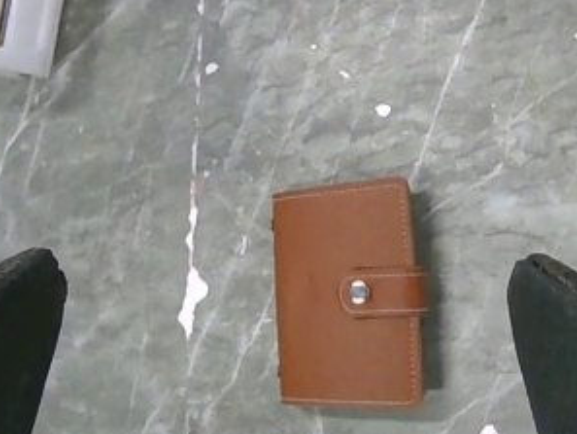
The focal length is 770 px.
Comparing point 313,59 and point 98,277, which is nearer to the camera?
point 313,59

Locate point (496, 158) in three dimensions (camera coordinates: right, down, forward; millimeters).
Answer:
(95, -27, 345)

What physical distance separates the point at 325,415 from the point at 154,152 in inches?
7.12

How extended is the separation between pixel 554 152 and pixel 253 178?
0.160m

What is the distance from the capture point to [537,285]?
13.0 centimetres

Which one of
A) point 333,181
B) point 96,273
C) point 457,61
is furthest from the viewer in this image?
point 96,273

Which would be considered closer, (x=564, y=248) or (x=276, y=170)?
(x=564, y=248)

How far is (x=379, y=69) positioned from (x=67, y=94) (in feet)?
0.728

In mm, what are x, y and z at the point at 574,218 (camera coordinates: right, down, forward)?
(123, 1, 325)

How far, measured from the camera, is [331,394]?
14.30 inches

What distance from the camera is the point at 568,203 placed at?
0.327 meters

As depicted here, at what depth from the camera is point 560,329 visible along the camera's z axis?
0.389 feet

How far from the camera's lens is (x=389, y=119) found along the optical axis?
1.227 feet

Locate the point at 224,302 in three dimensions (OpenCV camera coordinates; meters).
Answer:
(-0.035, 0.046, 0.420)

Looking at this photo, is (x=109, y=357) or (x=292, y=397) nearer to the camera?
(x=292, y=397)

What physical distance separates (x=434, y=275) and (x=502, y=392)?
0.060 metres

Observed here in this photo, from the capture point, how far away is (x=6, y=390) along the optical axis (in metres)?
0.127

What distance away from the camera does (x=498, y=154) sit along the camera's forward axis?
1.129 feet

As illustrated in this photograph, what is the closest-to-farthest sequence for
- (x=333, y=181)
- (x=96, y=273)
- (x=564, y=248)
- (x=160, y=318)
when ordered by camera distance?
(x=564, y=248) → (x=333, y=181) → (x=160, y=318) → (x=96, y=273)

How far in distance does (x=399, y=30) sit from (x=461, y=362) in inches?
6.39

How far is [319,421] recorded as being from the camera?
0.386 meters

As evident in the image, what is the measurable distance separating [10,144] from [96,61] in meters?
0.091

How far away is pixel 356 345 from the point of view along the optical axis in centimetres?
35.7
